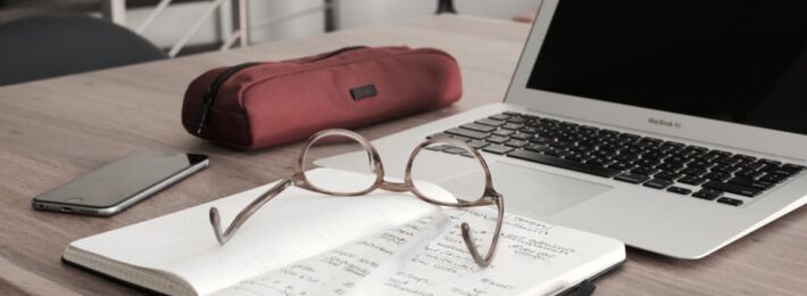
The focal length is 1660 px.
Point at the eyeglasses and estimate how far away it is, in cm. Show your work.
Location: (379, 185)
Edges: (213, 207), (501, 196)
Span in the image = sqrt((501 - 213)**2 + (207 - 196)**2) = 288 px
Physical span ~ 15.2 cm
Depth = focal length * physical span / span in the image = 1660 * 15.2 / 288 = 87.6 cm
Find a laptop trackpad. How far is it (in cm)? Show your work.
Location: (531, 190)
Edges: (442, 181), (610, 188)
Span in the image = sqrt((610 - 442)**2 + (188 - 181)**2) = 168 px
Physical span ~ 9.6 cm
Depth = focal length * physical span / span in the image = 1660 * 9.6 / 168 = 94.9 cm
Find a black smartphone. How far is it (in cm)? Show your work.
Location: (122, 183)
Edges: (35, 208), (206, 156)
Span in the image = sqrt((206 - 35)**2 + (208 - 156)**2) = 179 px
Physical span ~ 10.3 cm
Depth = focal length * physical span / span in the image = 1660 * 10.3 / 179 = 95.5 cm
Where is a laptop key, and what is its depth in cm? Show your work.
Location: (564, 163)
Edges: (509, 153), (621, 172)
Span in the image = sqrt((621 - 509)**2 + (172 - 153)**2) = 114 px
Physical span ~ 6.8 cm
Depth = focal length * physical span / span in the image = 1660 * 6.8 / 114 = 99.0 cm
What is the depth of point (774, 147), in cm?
99.3
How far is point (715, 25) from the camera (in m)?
1.058
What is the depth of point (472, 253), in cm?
81.0
